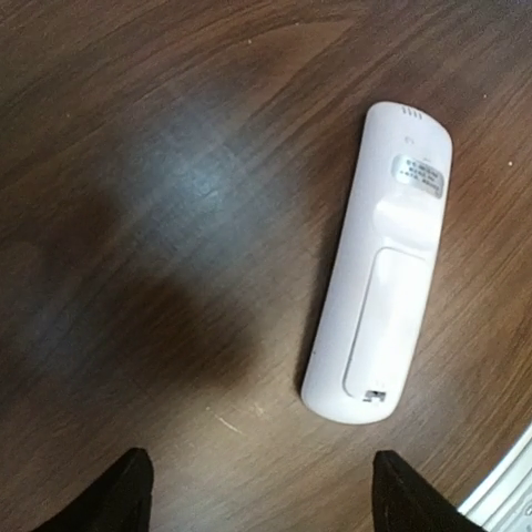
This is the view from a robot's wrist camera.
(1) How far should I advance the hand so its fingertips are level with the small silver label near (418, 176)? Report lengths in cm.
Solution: 8.2 cm.
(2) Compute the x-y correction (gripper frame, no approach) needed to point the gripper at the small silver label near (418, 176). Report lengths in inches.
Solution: Move 2.5 in to the right and 2.6 in up.
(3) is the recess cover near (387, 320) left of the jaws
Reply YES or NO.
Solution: NO
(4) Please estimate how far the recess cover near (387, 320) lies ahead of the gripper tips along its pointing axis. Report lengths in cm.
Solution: Looks like 5.8 cm.
